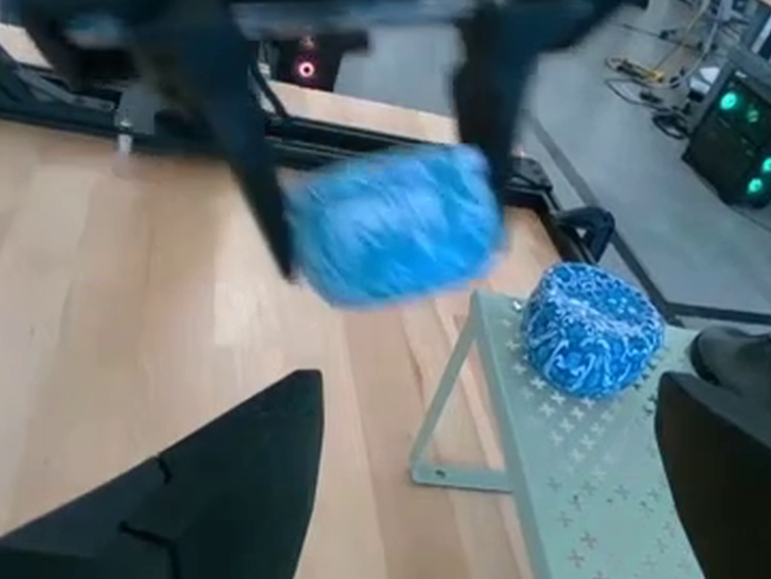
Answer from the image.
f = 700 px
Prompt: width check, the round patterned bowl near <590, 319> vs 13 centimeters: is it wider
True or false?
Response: false

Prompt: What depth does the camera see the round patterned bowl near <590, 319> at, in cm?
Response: 30.3 centimeters

